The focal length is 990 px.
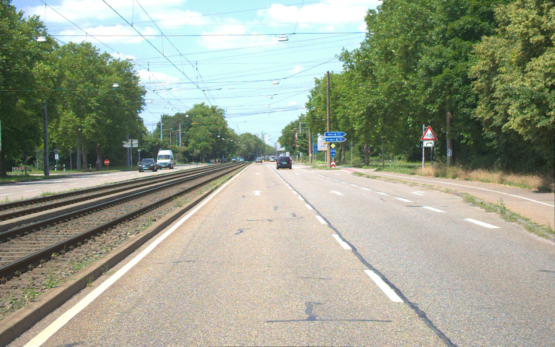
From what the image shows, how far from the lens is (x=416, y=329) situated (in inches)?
363

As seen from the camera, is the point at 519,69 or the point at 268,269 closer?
the point at 268,269

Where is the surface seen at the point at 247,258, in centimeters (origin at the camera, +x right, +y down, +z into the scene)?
(-45, 139, 1556)

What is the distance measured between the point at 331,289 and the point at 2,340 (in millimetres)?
4927

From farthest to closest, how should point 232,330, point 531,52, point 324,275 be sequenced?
point 531,52 → point 324,275 → point 232,330

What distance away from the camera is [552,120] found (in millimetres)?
35464

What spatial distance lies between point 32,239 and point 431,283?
364 inches

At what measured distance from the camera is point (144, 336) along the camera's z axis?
885 centimetres

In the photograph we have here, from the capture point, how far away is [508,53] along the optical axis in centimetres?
4410

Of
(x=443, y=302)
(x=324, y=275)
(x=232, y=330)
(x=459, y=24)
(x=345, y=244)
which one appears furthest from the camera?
(x=459, y=24)

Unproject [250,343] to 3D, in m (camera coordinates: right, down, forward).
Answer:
(-0.21, 1.49, 8.57)

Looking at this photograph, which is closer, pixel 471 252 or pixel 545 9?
pixel 471 252

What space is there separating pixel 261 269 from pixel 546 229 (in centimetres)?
861

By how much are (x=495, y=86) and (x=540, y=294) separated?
34578 mm

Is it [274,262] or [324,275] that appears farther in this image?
[274,262]

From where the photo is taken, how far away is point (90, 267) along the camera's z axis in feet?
44.1

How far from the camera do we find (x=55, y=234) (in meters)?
20.8

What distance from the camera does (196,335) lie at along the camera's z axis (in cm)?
894

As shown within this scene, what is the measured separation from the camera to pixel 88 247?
16.9 m

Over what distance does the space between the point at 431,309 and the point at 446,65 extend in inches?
1745

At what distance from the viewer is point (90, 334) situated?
891 cm

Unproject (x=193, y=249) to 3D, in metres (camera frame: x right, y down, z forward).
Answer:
(-1.43, 1.37, 17.14)

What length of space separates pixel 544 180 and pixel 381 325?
3188cm
